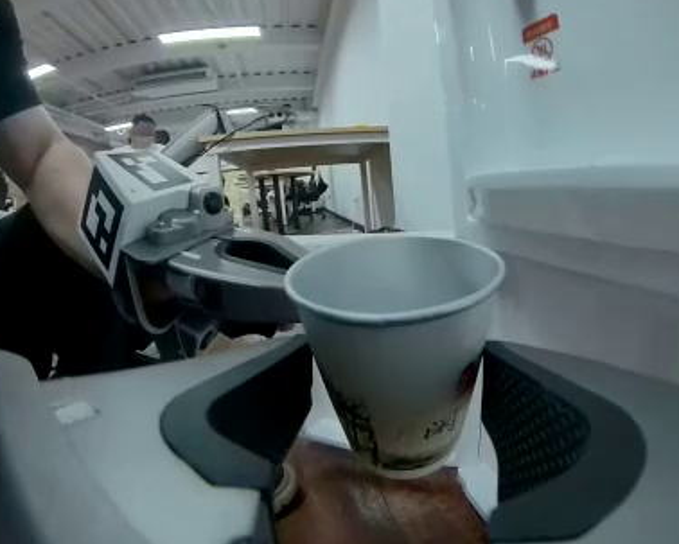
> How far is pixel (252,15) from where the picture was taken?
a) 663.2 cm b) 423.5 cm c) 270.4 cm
c) 270.4 cm
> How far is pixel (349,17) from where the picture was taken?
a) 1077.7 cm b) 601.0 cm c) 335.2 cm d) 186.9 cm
d) 186.9 cm
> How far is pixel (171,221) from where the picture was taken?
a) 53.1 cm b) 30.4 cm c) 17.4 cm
c) 17.4 cm
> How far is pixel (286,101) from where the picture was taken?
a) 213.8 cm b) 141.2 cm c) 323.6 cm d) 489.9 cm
d) 489.9 cm
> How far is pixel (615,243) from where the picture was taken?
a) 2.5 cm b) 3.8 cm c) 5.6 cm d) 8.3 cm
d) 8.3 cm
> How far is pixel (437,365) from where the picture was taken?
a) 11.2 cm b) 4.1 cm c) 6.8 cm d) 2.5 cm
c) 6.8 cm
